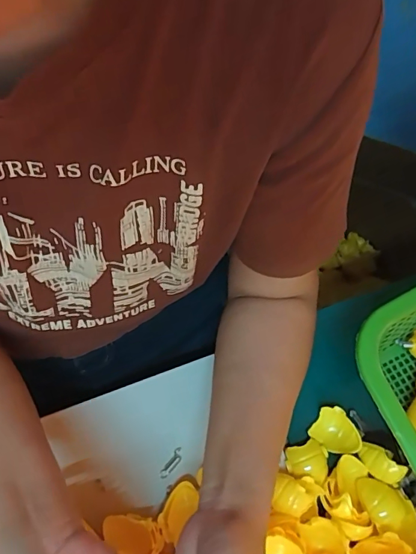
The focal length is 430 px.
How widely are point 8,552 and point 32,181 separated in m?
0.21

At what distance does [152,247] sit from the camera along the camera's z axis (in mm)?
311

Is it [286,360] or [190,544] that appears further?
[286,360]

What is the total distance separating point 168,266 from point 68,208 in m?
0.09

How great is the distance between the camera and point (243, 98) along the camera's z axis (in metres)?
0.22

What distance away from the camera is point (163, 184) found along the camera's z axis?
0.876 feet

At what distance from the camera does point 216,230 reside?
304 mm

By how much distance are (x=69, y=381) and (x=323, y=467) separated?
0.26m

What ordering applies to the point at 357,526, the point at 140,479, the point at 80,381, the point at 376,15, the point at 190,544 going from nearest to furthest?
the point at 376,15 → the point at 190,544 → the point at 357,526 → the point at 140,479 → the point at 80,381

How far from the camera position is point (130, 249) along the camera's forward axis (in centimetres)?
30.2

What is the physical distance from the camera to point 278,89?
213mm

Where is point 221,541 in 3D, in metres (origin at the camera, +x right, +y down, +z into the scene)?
(0.008, 0.153, 0.251)

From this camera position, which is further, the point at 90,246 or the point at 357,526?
the point at 357,526

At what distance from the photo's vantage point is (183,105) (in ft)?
0.73

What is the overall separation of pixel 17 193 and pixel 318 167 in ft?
0.59

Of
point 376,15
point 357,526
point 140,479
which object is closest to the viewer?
point 376,15

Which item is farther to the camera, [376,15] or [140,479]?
[140,479]

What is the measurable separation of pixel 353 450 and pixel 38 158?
0.35 m

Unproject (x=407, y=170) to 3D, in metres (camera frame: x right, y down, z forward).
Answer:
(0.461, -0.245, 0.998)

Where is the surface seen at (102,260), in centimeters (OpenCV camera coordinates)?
(-7.3, -1.1, 30.0)

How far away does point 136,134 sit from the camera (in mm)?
232

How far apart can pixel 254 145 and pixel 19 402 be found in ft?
0.85

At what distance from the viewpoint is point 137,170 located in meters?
0.26
